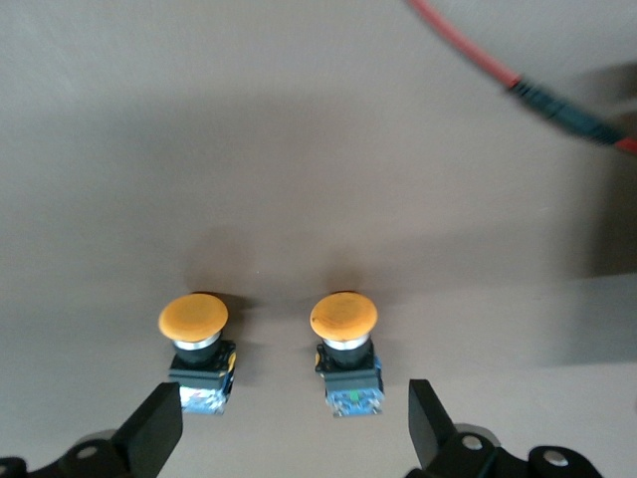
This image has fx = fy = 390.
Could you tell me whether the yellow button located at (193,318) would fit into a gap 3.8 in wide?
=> Yes
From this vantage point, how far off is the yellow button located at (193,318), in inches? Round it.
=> About 9 in
